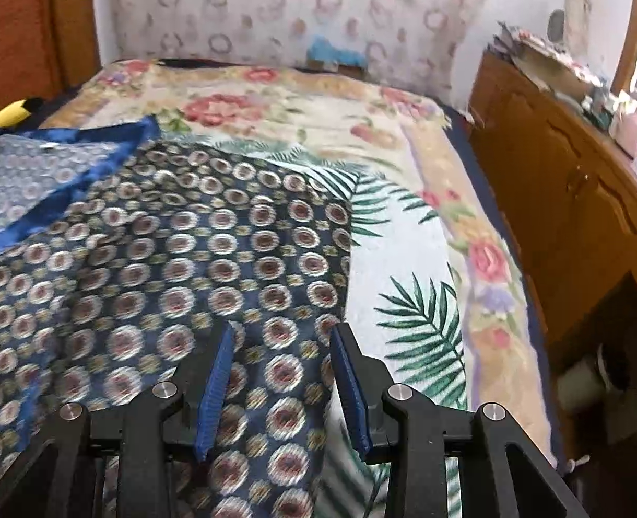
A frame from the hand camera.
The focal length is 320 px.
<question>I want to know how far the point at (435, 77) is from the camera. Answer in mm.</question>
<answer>roughly 1624 millimetres</answer>
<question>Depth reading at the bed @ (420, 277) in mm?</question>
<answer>roughly 191 millimetres</answer>
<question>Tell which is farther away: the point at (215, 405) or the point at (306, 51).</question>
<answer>the point at (306, 51)</answer>
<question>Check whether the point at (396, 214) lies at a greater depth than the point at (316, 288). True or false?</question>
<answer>true</answer>
